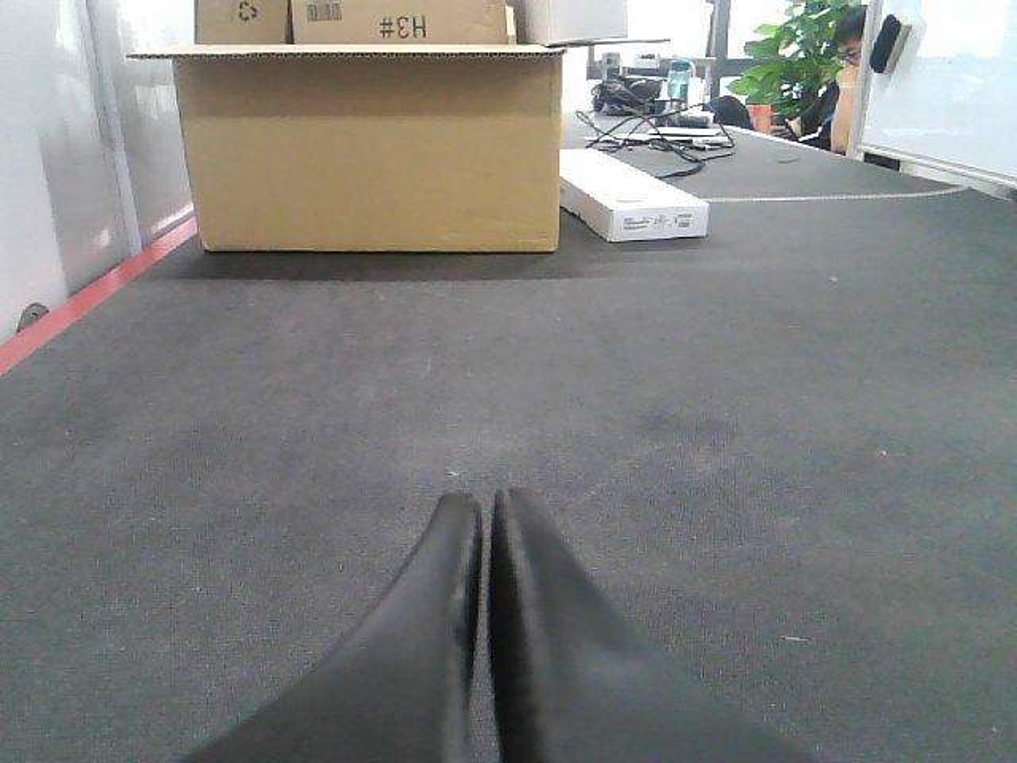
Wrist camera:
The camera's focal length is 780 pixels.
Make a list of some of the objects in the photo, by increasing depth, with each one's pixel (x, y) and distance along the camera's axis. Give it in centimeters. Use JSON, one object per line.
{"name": "brown cardboard box", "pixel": [321, 148], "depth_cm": 94.4}
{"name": "white box", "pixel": [618, 201], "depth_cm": 107.5}
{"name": "whiteboard", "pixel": [949, 100], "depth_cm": 147.5}
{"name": "black cable", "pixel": [606, 140], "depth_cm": 212.3}

